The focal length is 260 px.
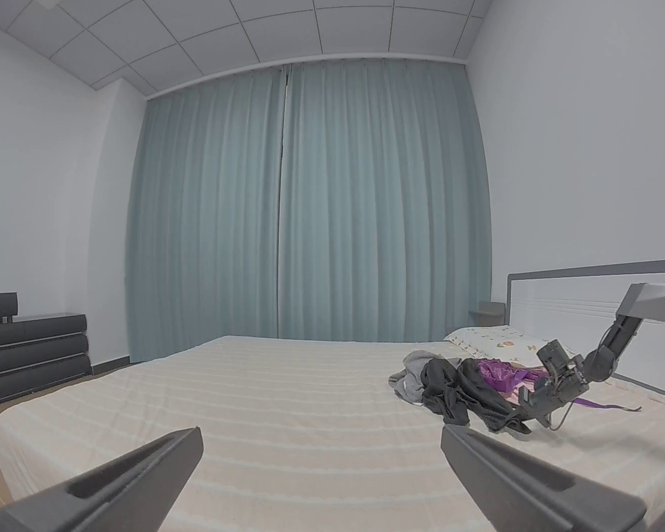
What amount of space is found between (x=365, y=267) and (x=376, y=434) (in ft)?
4.956

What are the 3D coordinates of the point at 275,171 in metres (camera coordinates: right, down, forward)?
(-0.461, -0.786, 2.090)

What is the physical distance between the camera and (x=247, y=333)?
1988 millimetres

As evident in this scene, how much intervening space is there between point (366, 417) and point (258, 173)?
2.032 m

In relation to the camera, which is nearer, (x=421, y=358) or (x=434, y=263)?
(x=421, y=358)

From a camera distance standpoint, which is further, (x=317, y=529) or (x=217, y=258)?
(x=217, y=258)

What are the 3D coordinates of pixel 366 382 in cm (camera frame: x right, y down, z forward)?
(12.4, 40.3, 85.0)

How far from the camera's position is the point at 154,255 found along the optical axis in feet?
6.997

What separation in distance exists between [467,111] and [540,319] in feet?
6.024

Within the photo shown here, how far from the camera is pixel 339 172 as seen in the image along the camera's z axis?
6.721 feet

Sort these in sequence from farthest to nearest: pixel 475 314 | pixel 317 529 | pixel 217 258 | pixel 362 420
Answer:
pixel 217 258 > pixel 475 314 > pixel 362 420 > pixel 317 529

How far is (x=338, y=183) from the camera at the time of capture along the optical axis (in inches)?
80.31

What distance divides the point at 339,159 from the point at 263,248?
93.4 cm

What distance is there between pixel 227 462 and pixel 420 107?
2.594 meters

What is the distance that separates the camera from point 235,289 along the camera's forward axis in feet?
6.666

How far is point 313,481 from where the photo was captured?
13.72 inches

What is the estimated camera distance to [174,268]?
82.74 inches

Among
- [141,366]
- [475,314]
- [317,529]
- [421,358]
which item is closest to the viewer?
[317,529]

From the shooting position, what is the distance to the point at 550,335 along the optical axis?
3.578 ft

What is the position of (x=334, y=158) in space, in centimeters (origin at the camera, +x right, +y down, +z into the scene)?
(2.1, -87.1, 206.4)

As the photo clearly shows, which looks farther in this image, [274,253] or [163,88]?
[163,88]

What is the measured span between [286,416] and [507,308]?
1.632 meters

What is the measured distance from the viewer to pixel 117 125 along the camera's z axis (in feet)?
6.464
